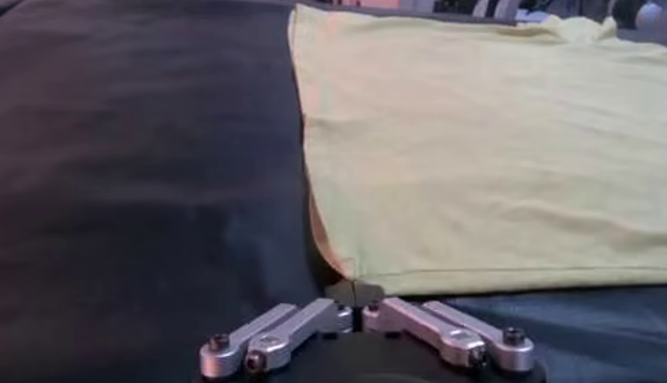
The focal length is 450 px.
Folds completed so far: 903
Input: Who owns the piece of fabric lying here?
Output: I can't tell from the photo.
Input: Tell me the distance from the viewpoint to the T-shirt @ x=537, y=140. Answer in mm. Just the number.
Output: 384
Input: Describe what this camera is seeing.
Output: A pale yellow piece of fabric that looks like a garment lies on a dark, cloth-like surface. A gripper with silver linkages and dark tips is at the bottom, right by a corner of the fabric. Some cluttered background shows along the top edge.
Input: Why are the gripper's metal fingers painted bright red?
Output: They aren't red; they're silver.
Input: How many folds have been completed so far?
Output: 903 folds have been completed so far.
